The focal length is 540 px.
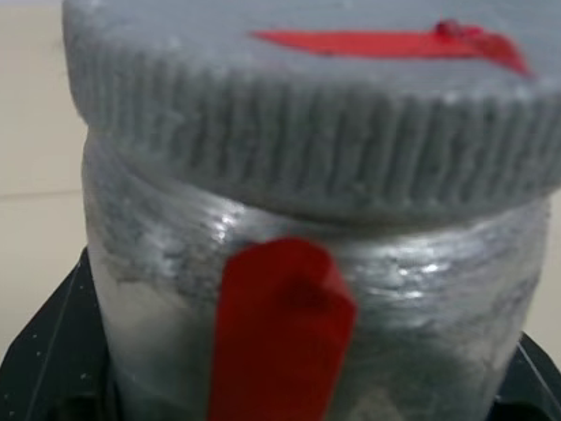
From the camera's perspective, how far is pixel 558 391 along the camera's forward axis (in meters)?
0.066

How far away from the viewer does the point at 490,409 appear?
2.53 inches

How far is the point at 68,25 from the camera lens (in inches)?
2.09

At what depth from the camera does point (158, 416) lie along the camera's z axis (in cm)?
5.8

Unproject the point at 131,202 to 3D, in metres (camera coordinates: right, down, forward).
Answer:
(-0.015, -0.001, 0.053)

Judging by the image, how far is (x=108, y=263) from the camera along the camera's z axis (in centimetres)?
5.5

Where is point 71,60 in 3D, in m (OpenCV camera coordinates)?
(-0.022, -0.016, 0.053)

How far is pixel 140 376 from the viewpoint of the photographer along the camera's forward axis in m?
0.057

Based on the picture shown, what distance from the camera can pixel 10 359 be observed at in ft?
0.195

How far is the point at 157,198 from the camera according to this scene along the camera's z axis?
2.04 inches

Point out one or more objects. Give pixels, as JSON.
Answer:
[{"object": "jar", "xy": [317, 323]}, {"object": "lid", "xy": [345, 63]}]
